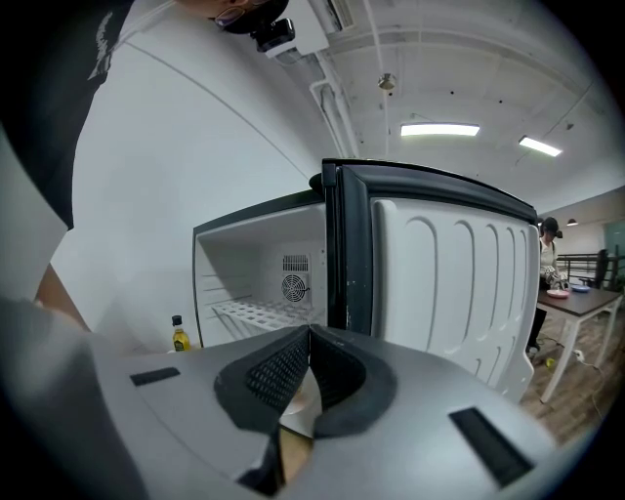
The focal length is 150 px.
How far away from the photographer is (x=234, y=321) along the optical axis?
401 millimetres

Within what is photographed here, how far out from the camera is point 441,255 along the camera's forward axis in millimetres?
109

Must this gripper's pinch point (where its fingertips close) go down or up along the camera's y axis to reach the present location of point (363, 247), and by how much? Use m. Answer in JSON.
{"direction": "up", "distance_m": 0.055}

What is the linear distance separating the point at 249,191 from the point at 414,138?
128.73 inches

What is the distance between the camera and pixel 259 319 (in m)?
0.276

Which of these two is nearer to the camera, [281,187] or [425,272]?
[425,272]

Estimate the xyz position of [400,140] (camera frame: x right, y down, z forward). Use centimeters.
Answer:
(173.7, -218.0, 223.7)

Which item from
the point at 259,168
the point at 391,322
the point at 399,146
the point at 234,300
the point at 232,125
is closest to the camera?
the point at 391,322

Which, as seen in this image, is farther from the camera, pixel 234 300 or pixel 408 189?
pixel 234 300

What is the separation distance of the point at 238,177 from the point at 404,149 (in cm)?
345.7

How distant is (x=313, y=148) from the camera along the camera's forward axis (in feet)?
6.039

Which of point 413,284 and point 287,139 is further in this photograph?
point 287,139

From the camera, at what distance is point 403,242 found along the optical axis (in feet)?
0.356

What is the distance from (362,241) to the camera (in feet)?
0.344

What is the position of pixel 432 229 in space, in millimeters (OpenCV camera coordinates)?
(106, -19, 109)

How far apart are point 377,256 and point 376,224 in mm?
24

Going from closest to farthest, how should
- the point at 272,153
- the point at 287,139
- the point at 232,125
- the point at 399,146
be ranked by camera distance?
the point at 232,125 → the point at 272,153 → the point at 287,139 → the point at 399,146

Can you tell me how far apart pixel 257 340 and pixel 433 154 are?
4.187 metres

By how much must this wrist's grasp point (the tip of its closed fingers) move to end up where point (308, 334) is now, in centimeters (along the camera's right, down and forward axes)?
(0.4, 0.8, -0.8)

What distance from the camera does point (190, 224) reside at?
0.532 metres

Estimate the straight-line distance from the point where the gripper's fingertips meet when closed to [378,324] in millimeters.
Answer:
58

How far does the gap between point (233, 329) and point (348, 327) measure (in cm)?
43.8

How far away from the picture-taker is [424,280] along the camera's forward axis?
0.359 feet

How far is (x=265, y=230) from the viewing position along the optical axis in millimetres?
250

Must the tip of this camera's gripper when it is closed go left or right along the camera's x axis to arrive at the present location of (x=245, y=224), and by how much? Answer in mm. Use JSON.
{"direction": "left", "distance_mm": 103}

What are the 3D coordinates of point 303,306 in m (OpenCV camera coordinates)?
(-0.025, 0.150, 0.385)

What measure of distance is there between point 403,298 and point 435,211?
83 mm
